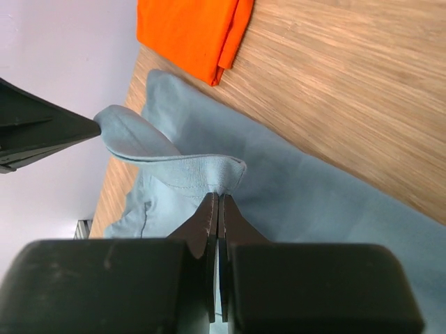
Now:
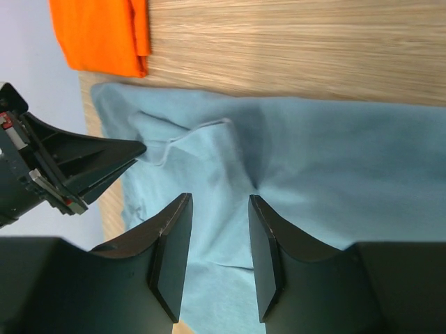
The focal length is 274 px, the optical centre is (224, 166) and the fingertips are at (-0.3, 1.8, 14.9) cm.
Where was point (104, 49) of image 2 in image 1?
[184, 43]
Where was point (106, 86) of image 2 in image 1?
[166, 76]
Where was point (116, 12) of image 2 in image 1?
[215, 18]
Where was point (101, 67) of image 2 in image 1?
[172, 56]
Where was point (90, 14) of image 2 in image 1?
[184, 4]
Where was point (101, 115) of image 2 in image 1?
[149, 99]
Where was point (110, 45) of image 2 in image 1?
[193, 42]
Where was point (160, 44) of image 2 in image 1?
[245, 65]
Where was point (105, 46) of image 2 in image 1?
[187, 40]
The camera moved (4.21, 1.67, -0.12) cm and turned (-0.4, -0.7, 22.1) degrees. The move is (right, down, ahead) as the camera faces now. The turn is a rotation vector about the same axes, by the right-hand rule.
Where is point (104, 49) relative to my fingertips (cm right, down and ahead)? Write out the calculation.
Match in image 1: (184, 43)
Lens distortion: small
Corrected for the turn = (184, 43) rotated by (0.4, 0.7, -22.1) degrees = (144, 65)
Shift in x = 144 - 104 = 40 px
Pixels from centre = 144 - 224 = -80 px
Depth = (focal length * move right - pixels from centre * move ahead) / shift = (274 * 4.21 - (-80) * (-0.12)) / 40 = (1153.54 - 9.6) / 40 = 1143.94 / 40 = 28.6 cm
Right of the camera ≈ -12.6 cm
Down from the camera ≈ -12.3 cm
From the fingertips = (right, down, depth) - fingertips = (-12.6, -12.3, 28.6) - (-0.3, 1.8, 14.9) = (-12.3, -14.1, 13.7) cm
Would closing now pinch that exact spot? no
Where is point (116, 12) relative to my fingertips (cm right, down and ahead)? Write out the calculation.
Match in image 1: (215, 18)
Lens distortion: small
Corrected for the turn = (215, 18) rotated by (0.4, 0.7, -22.1) degrees = (163, 29)
Shift in x = 163 - 116 = 47 px
Pixels from centre = 163 - 224 = -61 px
Depth = (focal length * move right - pixels from centre * move ahead) / shift = (274 * 4.21 - (-61) * (-0.12)) / 47 = (1153.54 - 7.32) / 47 = 1146.22 / 47 = 24.4 cm
Right of the camera ≈ -9.7 cm
Down from the camera ≈ -14.0 cm
From the fingertips = (right, down, depth) - fingertips = (-9.7, -14.0, 24.4) - (-0.3, 1.8, 14.9) = (-9.4, -15.8, 9.5) cm
Would closing now pinch that exact spot? no
